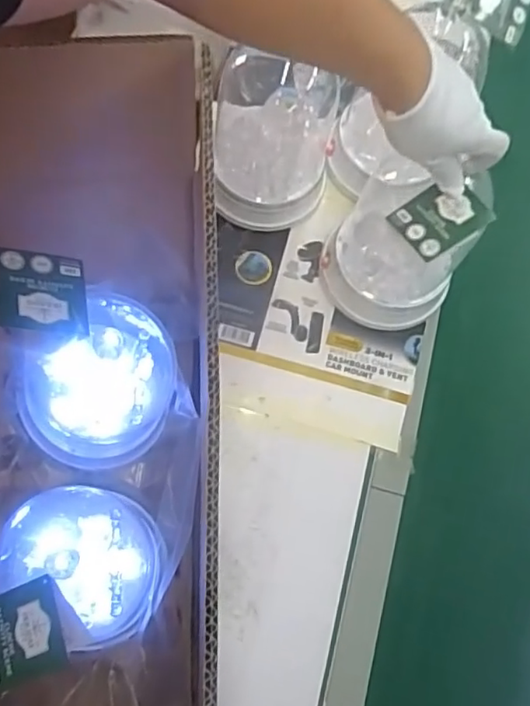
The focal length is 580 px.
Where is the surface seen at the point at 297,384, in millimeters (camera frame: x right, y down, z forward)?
(36, 40, 684)

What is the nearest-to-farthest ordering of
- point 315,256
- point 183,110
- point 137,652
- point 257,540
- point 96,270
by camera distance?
point 183,110, point 137,652, point 96,270, point 257,540, point 315,256

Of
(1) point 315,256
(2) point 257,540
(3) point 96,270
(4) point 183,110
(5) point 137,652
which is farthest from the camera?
(1) point 315,256

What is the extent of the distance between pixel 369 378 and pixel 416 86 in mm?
327

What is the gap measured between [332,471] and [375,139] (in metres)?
0.400

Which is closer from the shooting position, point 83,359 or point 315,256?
point 83,359

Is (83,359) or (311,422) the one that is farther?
(311,422)

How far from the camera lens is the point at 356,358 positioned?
2.320 feet

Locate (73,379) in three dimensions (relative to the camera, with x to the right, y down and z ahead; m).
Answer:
(-0.187, 0.026, 0.553)

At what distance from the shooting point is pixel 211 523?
0.846 ft

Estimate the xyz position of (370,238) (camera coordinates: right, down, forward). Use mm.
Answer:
(118, -126, 712)

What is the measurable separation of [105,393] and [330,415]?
262 millimetres

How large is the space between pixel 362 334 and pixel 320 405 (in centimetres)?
10.5

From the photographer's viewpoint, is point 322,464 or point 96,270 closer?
point 96,270

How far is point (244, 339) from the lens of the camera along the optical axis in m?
0.699

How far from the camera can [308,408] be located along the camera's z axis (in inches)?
26.63

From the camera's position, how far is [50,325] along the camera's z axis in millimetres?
417

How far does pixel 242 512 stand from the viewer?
62.7 cm

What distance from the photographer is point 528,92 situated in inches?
39.82

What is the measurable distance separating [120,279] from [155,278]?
0.111ft

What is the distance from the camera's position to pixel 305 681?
55.7 cm

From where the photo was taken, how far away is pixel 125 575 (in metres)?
0.512

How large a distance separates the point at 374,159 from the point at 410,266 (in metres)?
0.142
